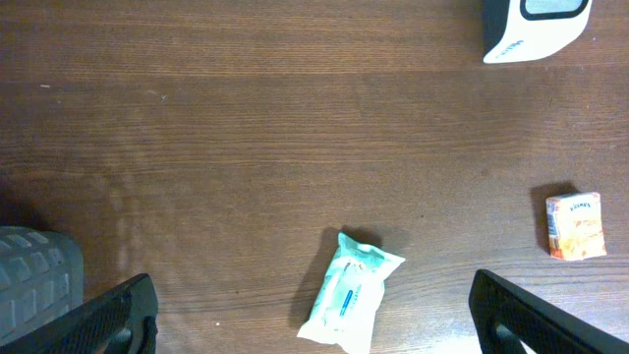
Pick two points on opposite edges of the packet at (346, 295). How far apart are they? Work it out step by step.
Real size ≈ 6.4 cm
Edge pixels: (323, 285), (377, 308)
Size in pixels = √((377 − 323)² + (308 − 285)²) = 59 px
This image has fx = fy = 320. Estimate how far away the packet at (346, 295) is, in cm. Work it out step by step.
Depth = focal length × real size ÷ size in pixels = 320 × 6.4 ÷ 59 = 34.7 cm
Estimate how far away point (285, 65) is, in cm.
36.8
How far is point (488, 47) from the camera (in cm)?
37.1
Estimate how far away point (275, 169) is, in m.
0.369
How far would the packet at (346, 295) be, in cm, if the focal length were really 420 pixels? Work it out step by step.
Depth = focal length × real size ÷ size in pixels = 420 × 6.4 ÷ 59 = 45.6 cm
